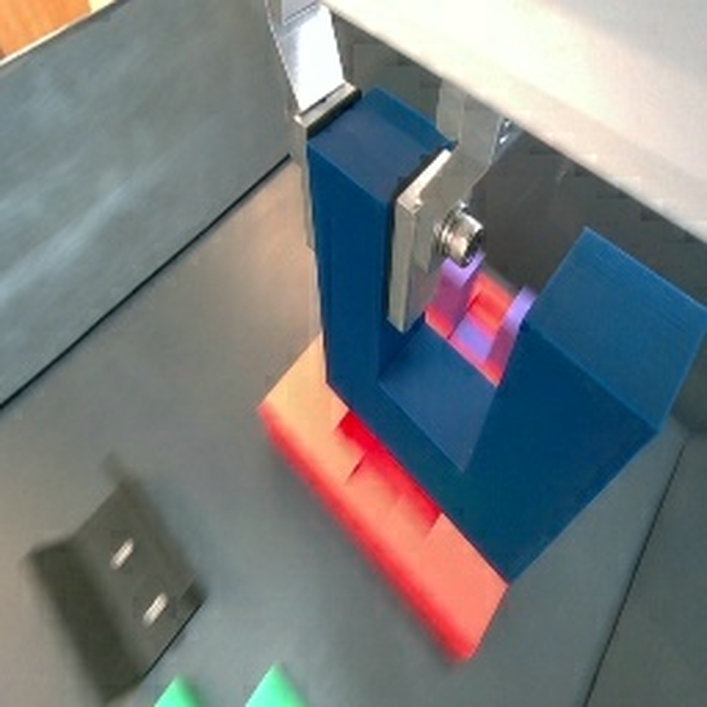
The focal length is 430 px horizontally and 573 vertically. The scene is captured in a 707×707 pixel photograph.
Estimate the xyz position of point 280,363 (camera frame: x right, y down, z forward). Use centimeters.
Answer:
(-7.1, 0.8, 47.1)

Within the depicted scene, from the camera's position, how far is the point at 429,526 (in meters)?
0.350

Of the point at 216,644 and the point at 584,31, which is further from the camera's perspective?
the point at 216,644

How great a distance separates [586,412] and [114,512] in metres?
0.415

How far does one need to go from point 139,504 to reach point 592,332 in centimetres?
36.3

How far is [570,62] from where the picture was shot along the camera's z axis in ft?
0.201

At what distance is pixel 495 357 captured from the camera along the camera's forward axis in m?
0.410

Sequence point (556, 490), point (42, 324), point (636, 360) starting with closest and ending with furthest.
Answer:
1. point (636, 360)
2. point (556, 490)
3. point (42, 324)

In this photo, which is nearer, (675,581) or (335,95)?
(335,95)

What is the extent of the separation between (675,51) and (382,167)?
2.79 inches

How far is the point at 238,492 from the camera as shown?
0.412 m

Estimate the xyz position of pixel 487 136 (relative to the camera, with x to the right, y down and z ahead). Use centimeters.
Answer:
(3.1, -3.6, 9.4)

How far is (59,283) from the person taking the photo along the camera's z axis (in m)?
0.465

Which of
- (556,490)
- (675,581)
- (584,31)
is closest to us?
(584,31)

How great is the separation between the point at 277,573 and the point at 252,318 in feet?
0.700

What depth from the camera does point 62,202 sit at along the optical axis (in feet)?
1.525

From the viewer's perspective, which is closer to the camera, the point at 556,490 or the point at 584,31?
the point at 584,31

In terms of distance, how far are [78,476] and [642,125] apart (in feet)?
1.576

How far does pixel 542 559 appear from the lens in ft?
1.278

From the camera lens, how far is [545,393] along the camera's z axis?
100mm

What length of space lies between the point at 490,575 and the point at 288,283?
32.1 centimetres

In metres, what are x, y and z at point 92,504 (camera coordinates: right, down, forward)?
(-0.240, 0.107, 0.405)

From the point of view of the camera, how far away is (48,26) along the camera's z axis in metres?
1.481
